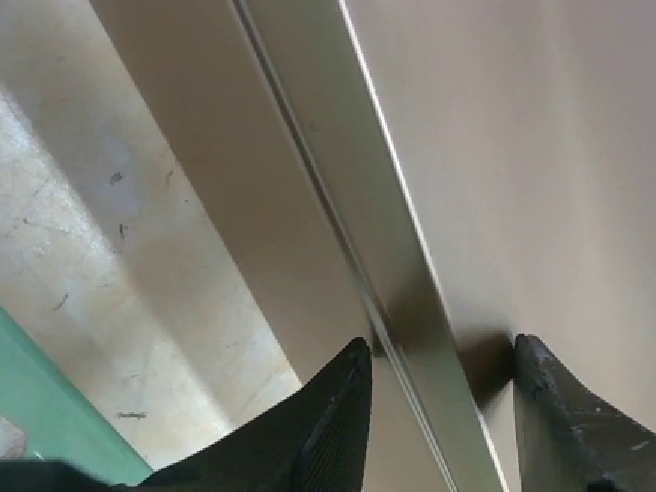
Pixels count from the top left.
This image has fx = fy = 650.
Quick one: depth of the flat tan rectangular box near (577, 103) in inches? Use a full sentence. Along the camera's viewing axis, the flat tan rectangular box near (577, 103) is 5.7 in out.
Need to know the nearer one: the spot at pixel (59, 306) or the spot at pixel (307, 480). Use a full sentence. Between the spot at pixel (307, 480) and the spot at pixel (59, 306), the nearer to the camera turns out to be the spot at pixel (307, 480).
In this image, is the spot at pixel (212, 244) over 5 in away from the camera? yes
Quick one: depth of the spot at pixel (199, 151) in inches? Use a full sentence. The z-distance from the camera to the spot at pixel (199, 151) is 5.9 in.
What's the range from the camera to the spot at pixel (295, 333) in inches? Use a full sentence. The camera depth at the spot at pixel (295, 333) is 6.8 in.
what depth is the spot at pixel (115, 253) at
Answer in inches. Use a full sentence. The camera is separated from the spot at pixel (115, 253) by 6.2 in.
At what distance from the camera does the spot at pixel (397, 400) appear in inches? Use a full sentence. The z-distance from the camera to the spot at pixel (397, 400) is 5.9 in.
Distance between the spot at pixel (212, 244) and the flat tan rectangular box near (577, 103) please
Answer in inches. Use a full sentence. Going straight from the spot at pixel (212, 244) to the flat tan rectangular box near (577, 103) covers 3.8 in.
